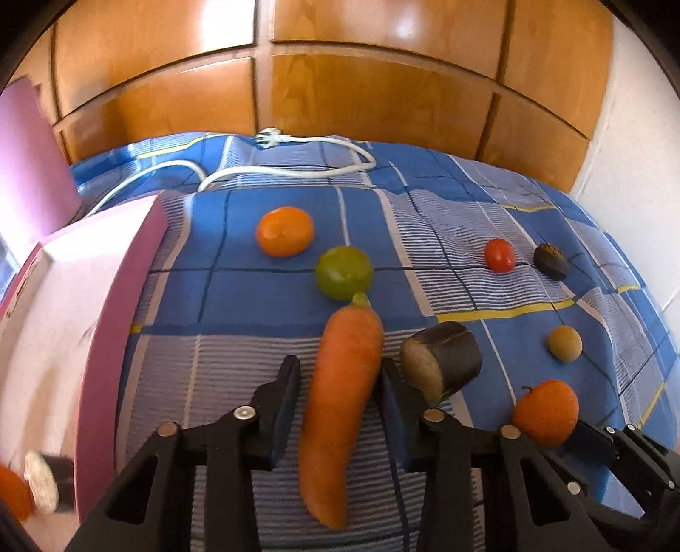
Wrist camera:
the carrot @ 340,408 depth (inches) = 3.7
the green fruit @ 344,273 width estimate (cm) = 3.2
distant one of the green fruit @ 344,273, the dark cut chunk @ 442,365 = green fruit
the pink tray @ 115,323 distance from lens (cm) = 10.2
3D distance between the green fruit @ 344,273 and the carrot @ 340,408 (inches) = 2.8
